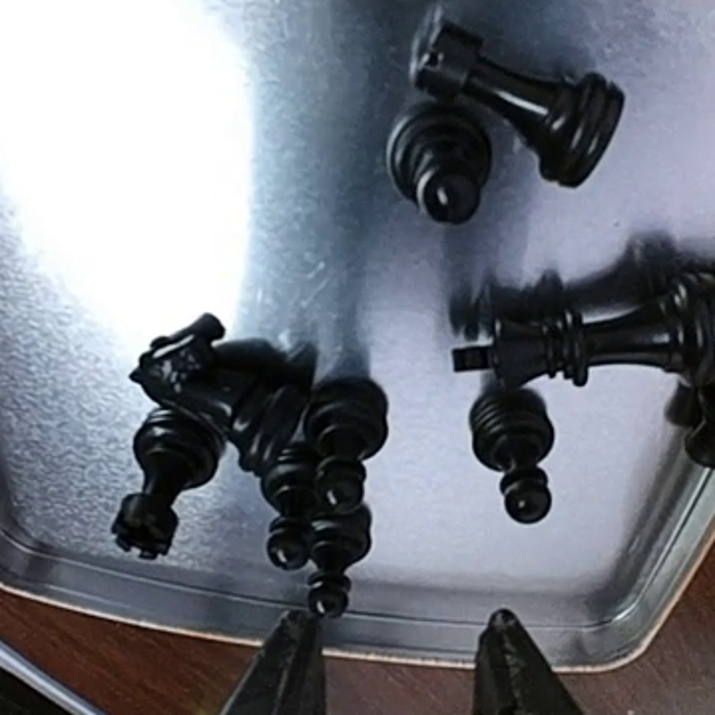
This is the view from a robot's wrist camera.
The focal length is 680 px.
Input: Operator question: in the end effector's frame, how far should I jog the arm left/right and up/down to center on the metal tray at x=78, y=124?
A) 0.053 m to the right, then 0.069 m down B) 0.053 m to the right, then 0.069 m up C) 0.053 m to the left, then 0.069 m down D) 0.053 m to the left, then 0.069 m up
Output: D
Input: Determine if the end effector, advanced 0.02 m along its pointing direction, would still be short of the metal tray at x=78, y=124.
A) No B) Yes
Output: B
